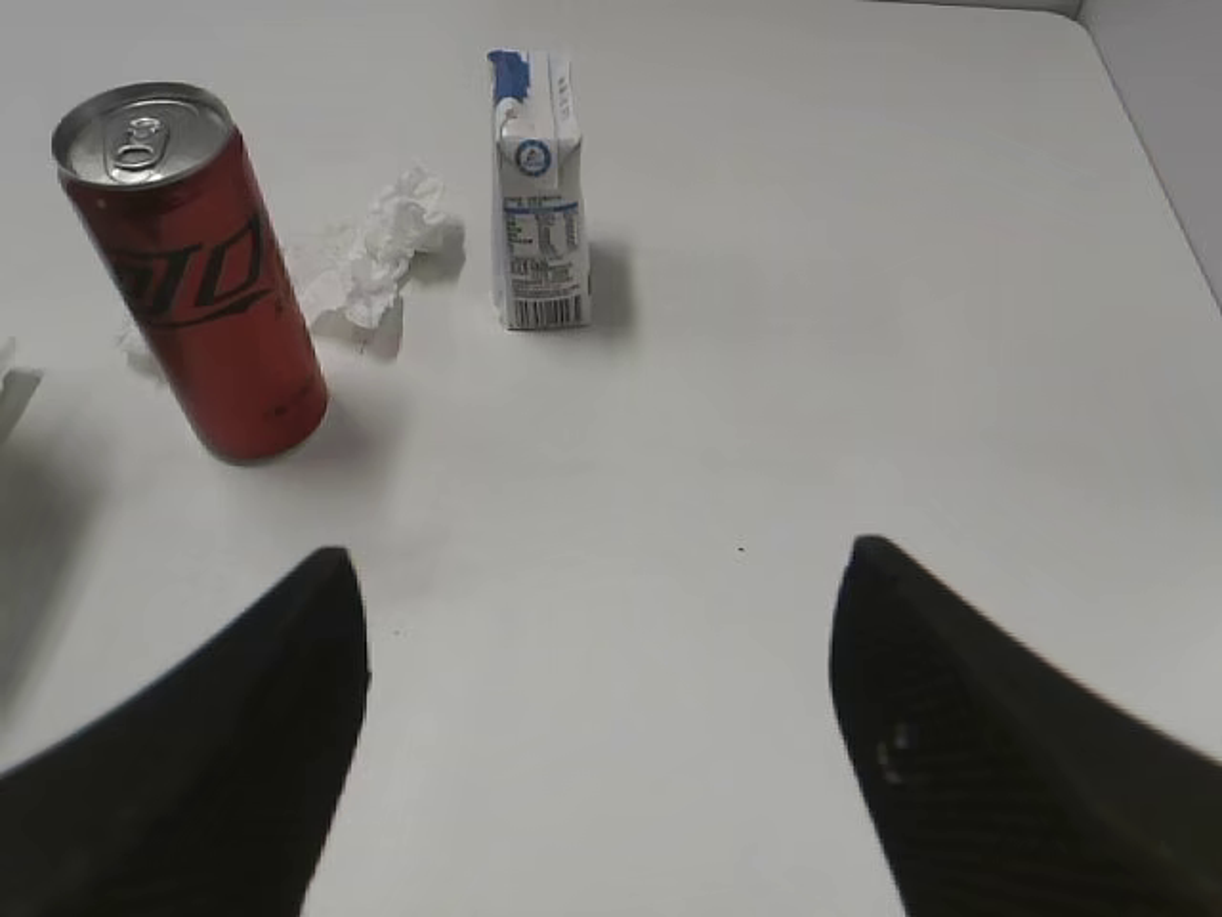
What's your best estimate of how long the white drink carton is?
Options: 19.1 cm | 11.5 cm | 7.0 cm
11.5 cm
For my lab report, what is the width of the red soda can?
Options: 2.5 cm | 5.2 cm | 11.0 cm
5.2 cm
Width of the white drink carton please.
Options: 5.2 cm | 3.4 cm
3.4 cm
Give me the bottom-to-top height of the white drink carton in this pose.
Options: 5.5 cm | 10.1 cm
10.1 cm
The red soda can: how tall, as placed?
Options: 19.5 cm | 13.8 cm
13.8 cm
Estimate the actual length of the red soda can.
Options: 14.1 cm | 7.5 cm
14.1 cm
